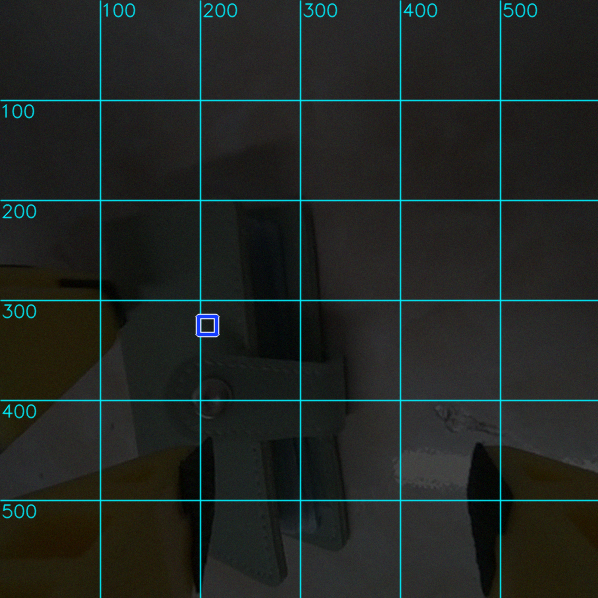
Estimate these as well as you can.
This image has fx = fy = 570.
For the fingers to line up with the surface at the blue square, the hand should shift 3.5 cm left.
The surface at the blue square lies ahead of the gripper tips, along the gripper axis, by 6.2 cm.
